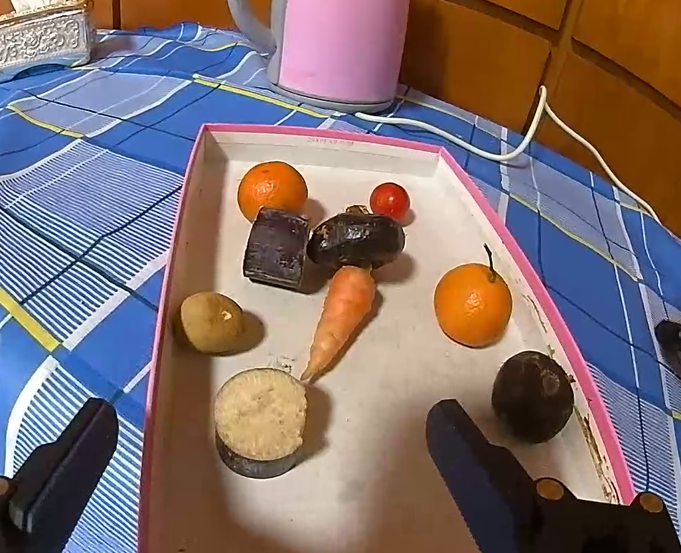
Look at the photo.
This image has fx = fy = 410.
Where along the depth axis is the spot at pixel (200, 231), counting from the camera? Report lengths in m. 0.213
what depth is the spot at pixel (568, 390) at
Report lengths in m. 0.162
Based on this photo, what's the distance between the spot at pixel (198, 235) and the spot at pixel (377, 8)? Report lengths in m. 0.285
